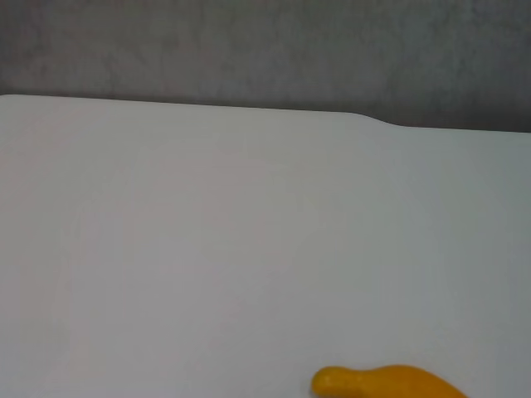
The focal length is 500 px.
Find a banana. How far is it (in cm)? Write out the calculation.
Pixel: (389, 382)
Edges: (311, 381), (446, 381)
Apparent size = 446 − 311 = 135 px
True size ≈ 7.0 cm
Depth = focal length × true size / apparent size = 500 × 7.0 / 135 = 25.9 cm
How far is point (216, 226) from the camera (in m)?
0.385
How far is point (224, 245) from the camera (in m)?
0.369
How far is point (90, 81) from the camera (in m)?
0.525
